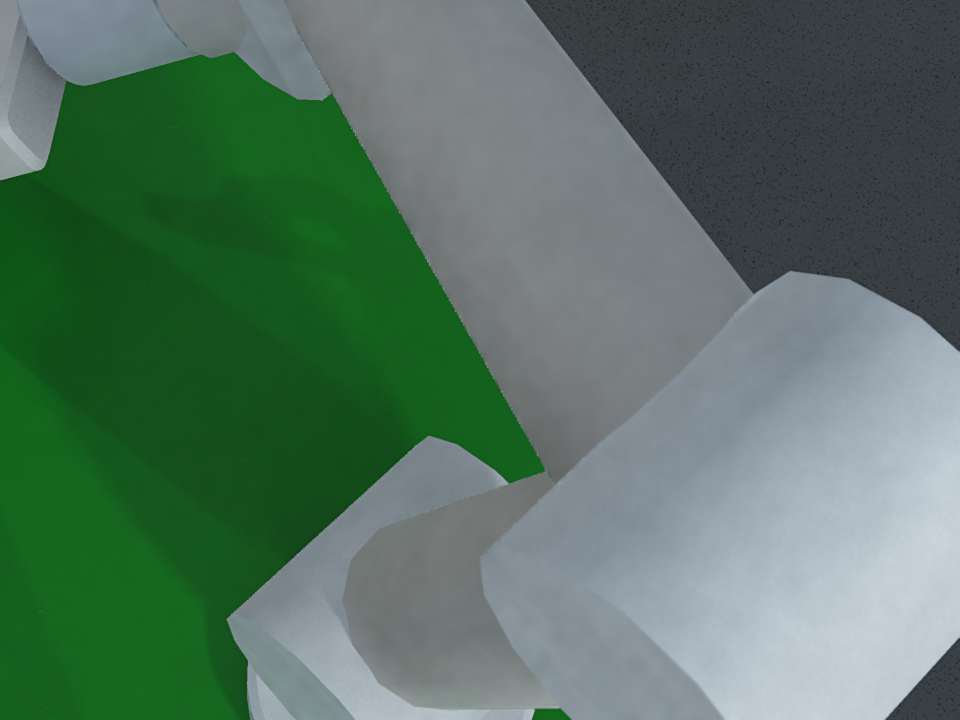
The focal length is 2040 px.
- Roughly how far is the spot at (346, 715) from the spot at (955, 463) in the actual scene?
- The distance is about 13.1 in.
- Roughly how far is the spot at (242, 668) from the spot at (547, 35) in the actual scene?
- The distance is about 14.4 in.
- Roughly how far is the spot at (398, 446) from the spot at (803, 535) in the actual scene?
- The distance is about 20.2 in.
- Quick one: depth of the spot at (349, 512)?
- Roughly 31.1 in.
- For this image, determine the depth of the spot at (346, 715).
- Approximately 29.4 in.
- Assess if the spot at (547, 35) is at a larger distance from the camera than the spot at (803, 535).
- yes
- So is the spot at (242, 668) further from the camera than 20 in, would you say?
- yes
